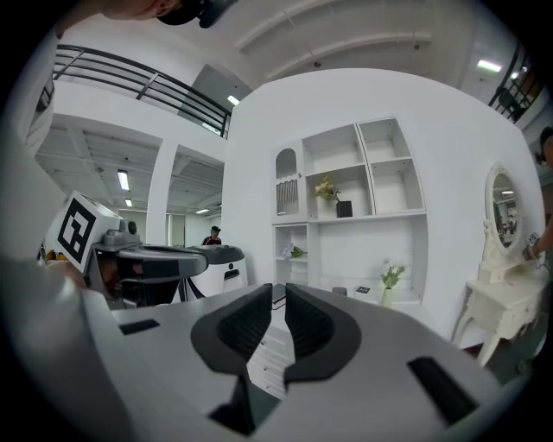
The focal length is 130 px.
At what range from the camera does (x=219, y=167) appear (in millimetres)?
2138

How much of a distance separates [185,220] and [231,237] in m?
6.476

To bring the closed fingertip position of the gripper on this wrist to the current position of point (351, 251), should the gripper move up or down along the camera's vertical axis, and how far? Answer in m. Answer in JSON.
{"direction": "down", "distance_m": 0.180}

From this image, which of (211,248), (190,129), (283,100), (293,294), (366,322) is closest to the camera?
(366,322)

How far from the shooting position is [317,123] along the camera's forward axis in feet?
3.513

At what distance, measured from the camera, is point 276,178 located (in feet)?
3.289

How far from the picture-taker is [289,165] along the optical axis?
3.136ft

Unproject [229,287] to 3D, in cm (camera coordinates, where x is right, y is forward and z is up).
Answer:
(-43.5, 103.2, -59.1)

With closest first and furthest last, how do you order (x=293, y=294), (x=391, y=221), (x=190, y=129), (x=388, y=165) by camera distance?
(x=293, y=294), (x=388, y=165), (x=391, y=221), (x=190, y=129)

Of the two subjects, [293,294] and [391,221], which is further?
[391,221]

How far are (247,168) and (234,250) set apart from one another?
104.6 centimetres

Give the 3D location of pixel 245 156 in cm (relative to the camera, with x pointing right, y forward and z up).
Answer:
(-45.4, 165.3, 87.9)

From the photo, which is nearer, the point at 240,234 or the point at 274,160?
the point at 274,160

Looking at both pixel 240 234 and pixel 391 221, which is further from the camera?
pixel 240 234

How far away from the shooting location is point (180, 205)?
5075 millimetres

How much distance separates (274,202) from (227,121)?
2.512m

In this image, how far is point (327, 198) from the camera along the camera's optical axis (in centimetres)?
83.6

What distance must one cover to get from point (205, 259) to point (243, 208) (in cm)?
149.5

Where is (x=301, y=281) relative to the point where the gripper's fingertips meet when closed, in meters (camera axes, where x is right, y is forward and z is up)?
(0.209, 0.969, -0.485)

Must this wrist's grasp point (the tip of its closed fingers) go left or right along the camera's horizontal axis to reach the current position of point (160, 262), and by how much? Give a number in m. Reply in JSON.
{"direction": "left", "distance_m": 0.116}

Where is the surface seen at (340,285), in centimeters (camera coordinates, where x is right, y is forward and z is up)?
(47.7, 89.2, -49.9)

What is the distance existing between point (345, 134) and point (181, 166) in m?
2.690

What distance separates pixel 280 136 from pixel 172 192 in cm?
398.9

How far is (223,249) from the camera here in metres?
1.106

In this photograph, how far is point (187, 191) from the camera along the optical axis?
141.43 inches

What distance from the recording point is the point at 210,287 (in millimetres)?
912

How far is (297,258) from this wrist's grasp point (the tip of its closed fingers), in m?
0.813
